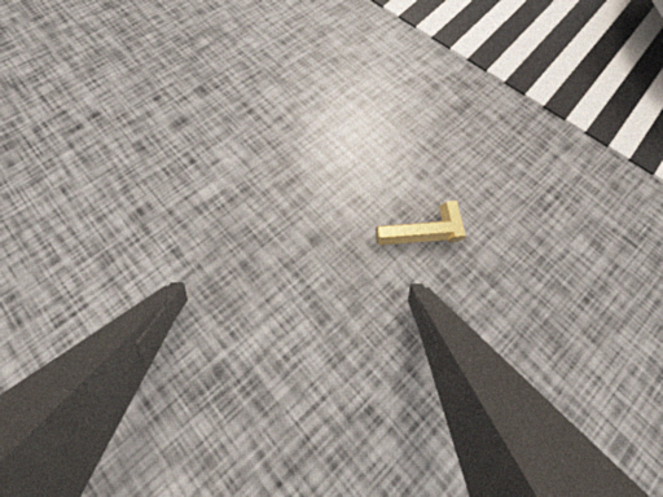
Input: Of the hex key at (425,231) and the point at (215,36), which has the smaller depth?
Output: The hex key at (425,231).
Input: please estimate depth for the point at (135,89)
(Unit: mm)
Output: 151 millimetres.
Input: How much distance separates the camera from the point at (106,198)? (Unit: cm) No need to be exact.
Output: 13 centimetres.
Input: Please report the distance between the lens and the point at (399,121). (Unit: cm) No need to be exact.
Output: 15 centimetres.
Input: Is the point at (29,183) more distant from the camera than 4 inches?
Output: Yes.
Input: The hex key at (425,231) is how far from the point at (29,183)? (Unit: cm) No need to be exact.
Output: 16 centimetres.
